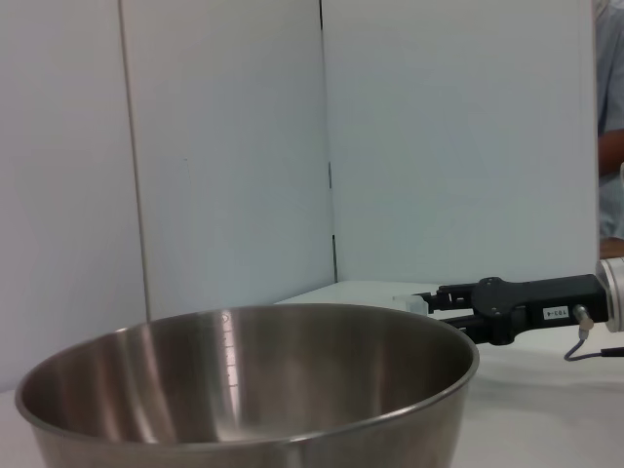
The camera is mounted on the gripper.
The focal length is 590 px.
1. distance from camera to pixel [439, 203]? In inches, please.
about 34.9 inches
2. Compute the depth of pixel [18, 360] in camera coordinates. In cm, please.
about 55.8 centimetres
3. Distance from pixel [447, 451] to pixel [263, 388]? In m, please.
about 0.156 metres
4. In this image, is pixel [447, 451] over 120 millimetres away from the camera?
yep
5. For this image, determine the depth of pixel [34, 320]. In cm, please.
about 57.1 centimetres
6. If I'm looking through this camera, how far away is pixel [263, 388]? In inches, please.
about 14.6 inches
